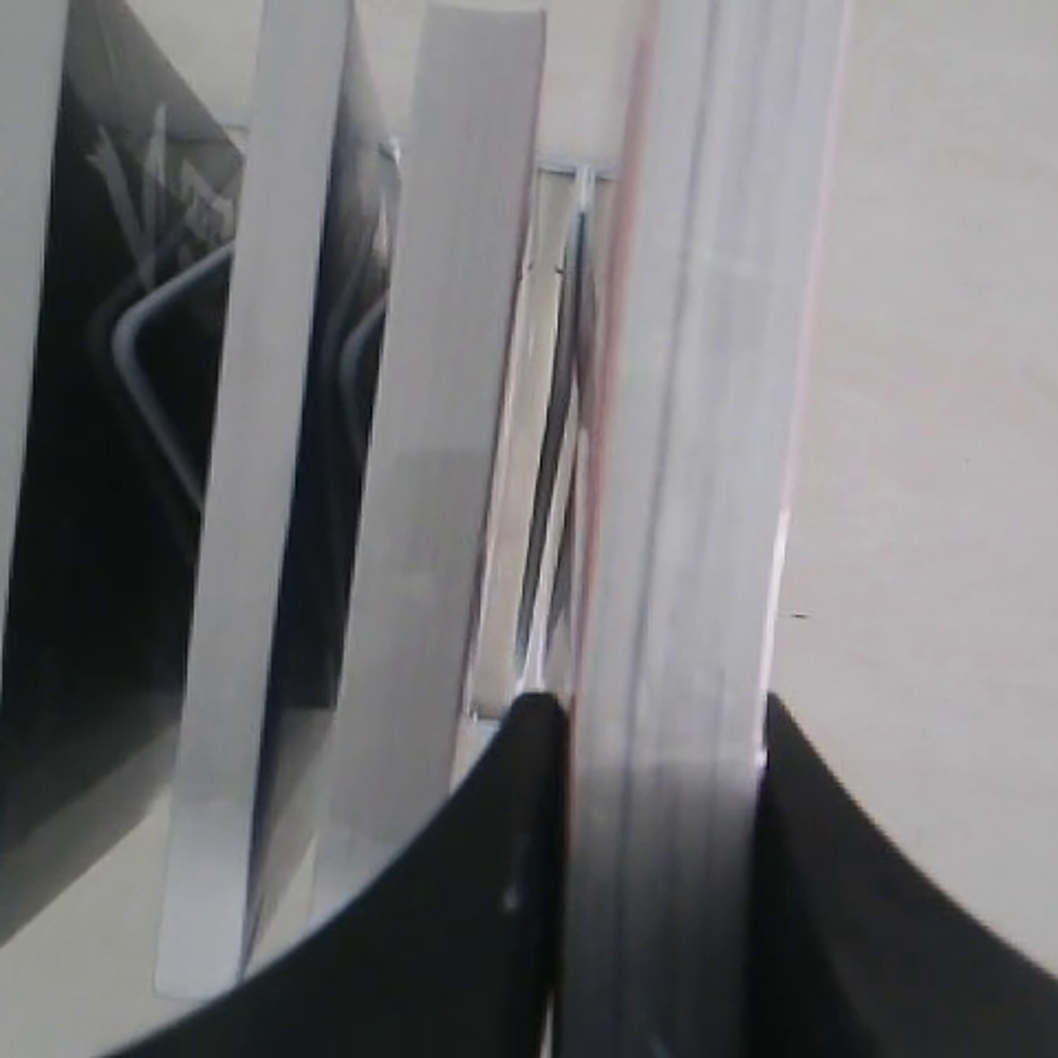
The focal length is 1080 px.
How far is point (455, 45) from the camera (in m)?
0.160
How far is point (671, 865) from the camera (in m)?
0.085
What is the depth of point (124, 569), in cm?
20.1
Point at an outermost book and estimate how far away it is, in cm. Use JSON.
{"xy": [710, 397], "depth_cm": 8.5}
